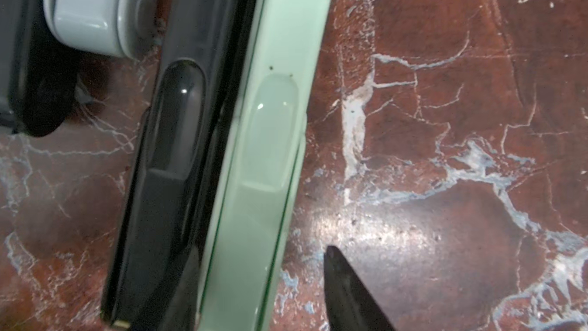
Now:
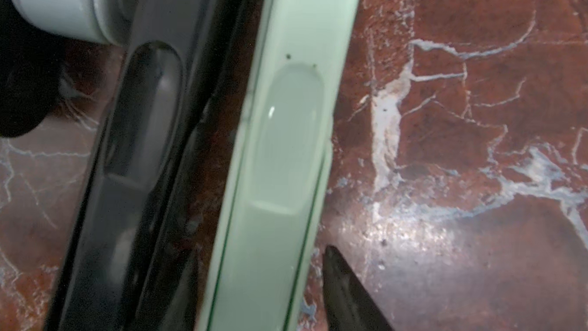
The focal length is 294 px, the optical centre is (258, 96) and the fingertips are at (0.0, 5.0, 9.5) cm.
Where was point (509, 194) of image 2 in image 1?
[453, 179]
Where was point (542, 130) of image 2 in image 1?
[477, 127]
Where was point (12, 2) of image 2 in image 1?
[46, 24]
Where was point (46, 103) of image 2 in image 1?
[66, 108]
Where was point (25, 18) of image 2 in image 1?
[57, 37]
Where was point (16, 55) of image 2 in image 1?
[45, 67]
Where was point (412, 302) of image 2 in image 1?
[377, 272]
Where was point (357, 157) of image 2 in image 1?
[331, 151]
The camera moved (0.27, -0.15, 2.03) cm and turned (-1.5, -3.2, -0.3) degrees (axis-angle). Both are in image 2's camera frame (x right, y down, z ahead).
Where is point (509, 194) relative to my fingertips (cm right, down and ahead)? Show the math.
In image 1: (453, 179)
Lens distortion: small
Corrected for the turn = (453, 179) rotated by (1.5, 3.2, 0.3) degrees = (476, 175)
Disparity in x = 476 - 509 = -33 px
Pixels from centre = 476 - 258 = 218 px
Depth = (focal length * move right - pixels from centre * move ahead) / disparity = (294 * 0.27 - 218 * 2.03) / (-33) = (79.38 - 442.54) / (-33) = -363.16 / (-33) = 11.0 cm
Right of the camera ≈ 9.4 cm
Down from the camera ≈ 3.4 cm
From the fingertips = (right, down, depth) - fingertips = (9.4, 3.4, 11.0) - (0.0, 5.0, 9.5) = (9.4, -1.6, 1.5) cm
Between the fingers? no
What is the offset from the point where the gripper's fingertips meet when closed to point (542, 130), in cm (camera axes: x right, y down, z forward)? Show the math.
In image 1: (477, 127)
Lens distortion: small
Corrected for the turn = (477, 127) rotated by (1.5, 3.2, 0.3) degrees = (503, 122)
Disparity in x = 503 - 542 = -39 px
Pixels from centre = 503 - 258 = 245 px
Depth = (focal length * move right - pixels from centre * move ahead) / disparity = (294 * 0.27 - 245 * 2.03) / (-39) = (79.38 - 497.35) / (-39) = -417.97 / (-39) = 10.7 cm
Right of the camera = (x - centre x) * depth / focal length = (542 - 258) * 10.7 / 294 = 10.3 cm
Down from the camera = (y - centre y) * depth / focal length = (130 - 96) * 10.7 / 294 = 1.2 cm
From the fingertips = (right, down, depth) - fingertips = (10.3, 1.2, 10.7) - (0.0, 5.0, 9.5) = (10.3, -3.8, 1.2) cm
Between the fingers? no
